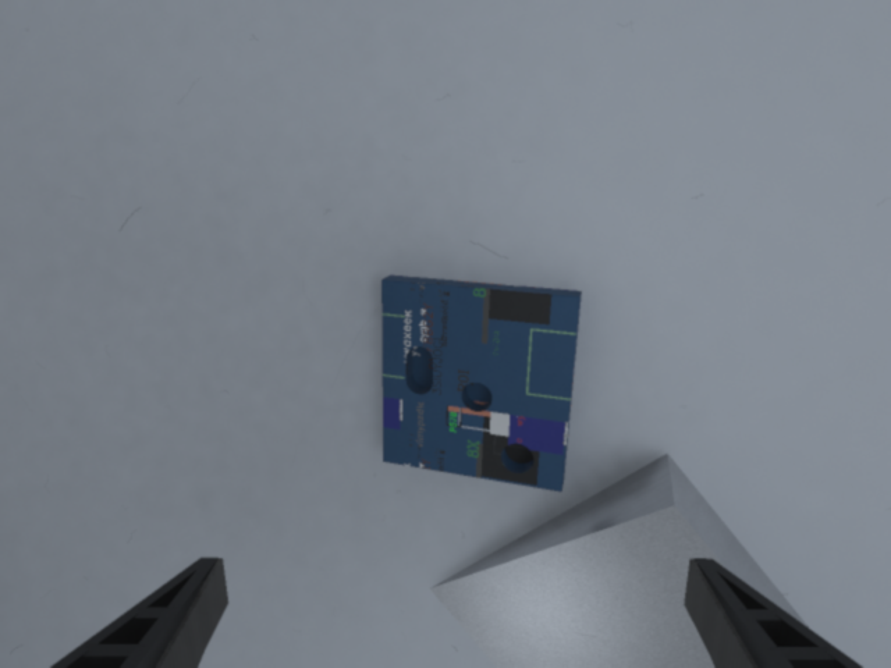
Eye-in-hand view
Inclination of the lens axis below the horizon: 67 degrees
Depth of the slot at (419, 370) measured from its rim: 8 millimeters
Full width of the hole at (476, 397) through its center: 12 millimeters
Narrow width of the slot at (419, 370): 11 millimeters
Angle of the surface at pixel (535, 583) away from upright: 74 degrees
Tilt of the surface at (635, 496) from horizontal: 90 degrees
